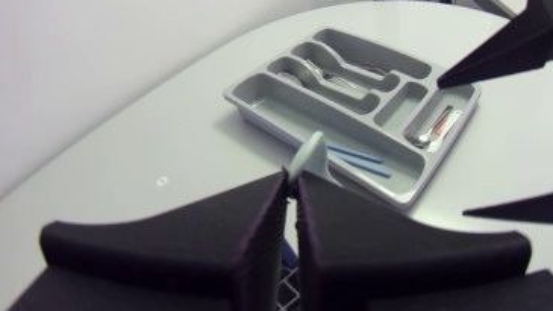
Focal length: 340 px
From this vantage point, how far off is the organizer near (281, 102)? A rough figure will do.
61 cm from the camera.
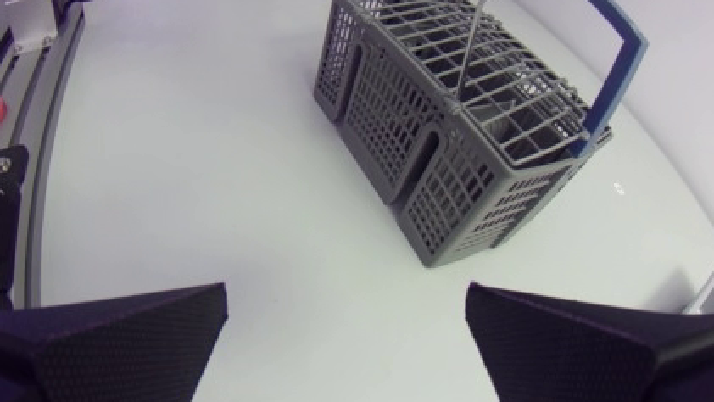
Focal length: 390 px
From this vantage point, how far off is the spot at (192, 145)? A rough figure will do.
30 cm from the camera.
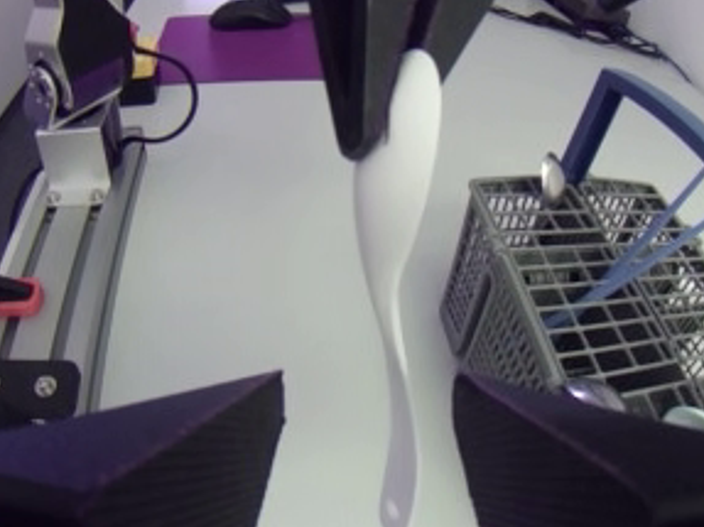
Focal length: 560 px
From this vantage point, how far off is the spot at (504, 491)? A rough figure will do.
9 cm from the camera.
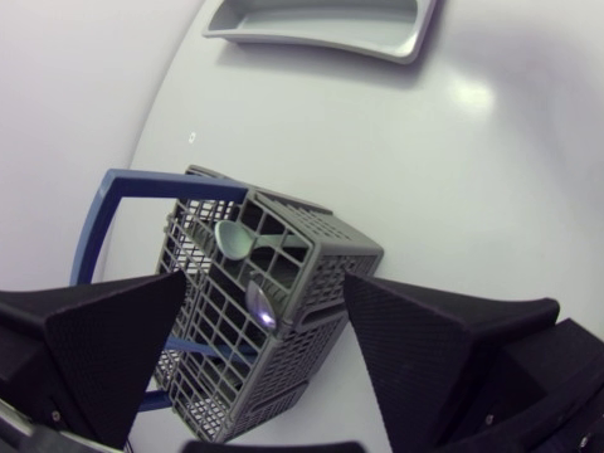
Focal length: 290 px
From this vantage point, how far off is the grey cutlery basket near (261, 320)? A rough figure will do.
15 cm from the camera.
